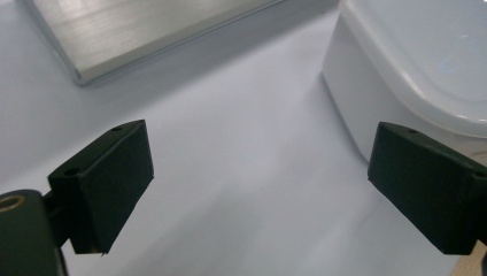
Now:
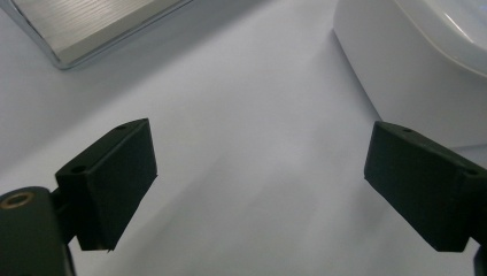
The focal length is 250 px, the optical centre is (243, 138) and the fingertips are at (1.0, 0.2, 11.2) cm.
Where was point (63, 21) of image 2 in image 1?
[87, 43]
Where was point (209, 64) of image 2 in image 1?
[212, 94]
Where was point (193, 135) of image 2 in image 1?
[196, 154]
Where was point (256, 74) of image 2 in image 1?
[254, 105]
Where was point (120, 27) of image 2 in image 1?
[137, 53]
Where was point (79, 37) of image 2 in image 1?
[101, 59]
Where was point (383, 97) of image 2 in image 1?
[362, 134]
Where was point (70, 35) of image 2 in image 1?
[93, 56]
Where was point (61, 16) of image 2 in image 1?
[85, 39]
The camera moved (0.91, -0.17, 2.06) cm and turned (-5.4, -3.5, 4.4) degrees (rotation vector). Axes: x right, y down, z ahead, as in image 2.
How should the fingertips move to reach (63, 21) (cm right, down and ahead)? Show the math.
In image 1: (87, 43)
Lens distortion: small
Corrected for the turn = (87, 43) rotated by (5.4, 3.5, -4.4) degrees = (94, 31)
Disparity in x = 94 - 63 = 31 px
Pixels from centre = 94 - 243 = -149 px
Depth = (focal length · move right - pixels from centre · move ahead) / disparity = (250 · 0.91 - (-149) · 2.06) / 31 = (227.5 - (-306.94)) / 31 = 534.44 / 31 = 17.2 cm
Right of the camera ≈ -12.5 cm
Down from the camera ≈ -8.2 cm
From the fingertips = (right, down, depth) - fingertips = (-12.5, -8.2, 17.2) - (1.0, 0.2, 11.2) = (-13.5, -8.4, 6.0) cm
Between the fingers? no
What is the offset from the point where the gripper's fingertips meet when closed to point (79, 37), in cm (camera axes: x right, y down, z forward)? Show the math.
In image 1: (101, 59)
Lens distortion: small
Corrected for the turn = (101, 59) rotated by (5.4, 3.5, -4.4) degrees = (110, 46)
Disparity in x = 110 - 79 = 31 px
Pixels from centre = 110 - 243 = -133 px
Depth = (focal length · move right - pixels from centre · move ahead) / disparity = (250 · 0.91 - (-133) · 2.06) / 31 = (227.5 - (-273.98)) / 31 = 501.48 / 31 = 16.2 cm
Right of the camera = (x - centre x) · depth / focal length = (79 - 243) · 16.2 / 250 = -10.6 cm
Down from the camera = (y - centre y) · depth / focal length = (37 - 138) · 16.2 / 250 = -6.5 cm
From the fingertips = (right, down, depth) - fingertips = (-10.6, -6.5, 16.2) - (1.0, 0.2, 11.2) = (-11.6, -6.7, 5.0) cm
Between the fingers? no
